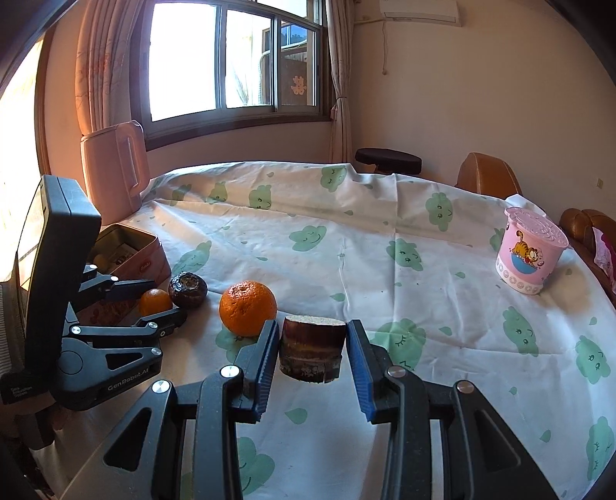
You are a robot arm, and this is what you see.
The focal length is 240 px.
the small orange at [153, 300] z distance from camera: 0.170 m
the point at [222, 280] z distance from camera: 0.232 m
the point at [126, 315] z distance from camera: 0.186 m
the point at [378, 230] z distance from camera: 0.318 m
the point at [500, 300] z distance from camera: 0.201 m
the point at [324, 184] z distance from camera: 0.359 m
